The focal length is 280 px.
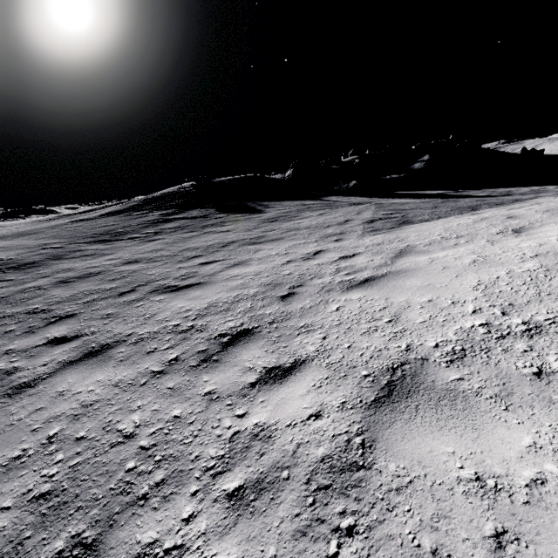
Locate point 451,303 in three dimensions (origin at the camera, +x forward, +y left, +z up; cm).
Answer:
(327, -202, -29)

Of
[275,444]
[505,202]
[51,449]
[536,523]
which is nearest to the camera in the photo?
[536,523]

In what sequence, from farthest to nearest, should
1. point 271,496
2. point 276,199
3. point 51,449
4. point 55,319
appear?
point 276,199 > point 55,319 > point 51,449 > point 271,496

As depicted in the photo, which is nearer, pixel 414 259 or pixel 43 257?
pixel 414 259

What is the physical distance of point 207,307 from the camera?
504cm

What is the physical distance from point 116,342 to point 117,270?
4858 mm

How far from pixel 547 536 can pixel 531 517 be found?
0.26 ft

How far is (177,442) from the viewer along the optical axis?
7.88 ft

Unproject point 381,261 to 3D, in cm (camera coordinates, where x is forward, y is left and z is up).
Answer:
(557, -205, 34)

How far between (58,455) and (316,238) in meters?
7.84

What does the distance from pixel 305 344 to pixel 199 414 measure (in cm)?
139

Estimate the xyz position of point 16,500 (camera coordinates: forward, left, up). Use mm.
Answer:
(2143, 2019, -1704)

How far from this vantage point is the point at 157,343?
4.09m

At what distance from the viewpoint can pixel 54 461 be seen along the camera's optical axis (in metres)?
2.42

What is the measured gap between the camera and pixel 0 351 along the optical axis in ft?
15.1

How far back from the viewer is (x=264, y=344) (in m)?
3.58

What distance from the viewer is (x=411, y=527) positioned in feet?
4.72

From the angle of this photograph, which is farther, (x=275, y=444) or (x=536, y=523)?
(x=275, y=444)

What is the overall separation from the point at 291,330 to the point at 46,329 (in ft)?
15.5

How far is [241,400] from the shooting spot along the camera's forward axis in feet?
8.98

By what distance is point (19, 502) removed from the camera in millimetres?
2125

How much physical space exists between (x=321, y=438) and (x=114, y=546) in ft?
4.83

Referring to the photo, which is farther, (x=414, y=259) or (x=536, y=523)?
(x=414, y=259)
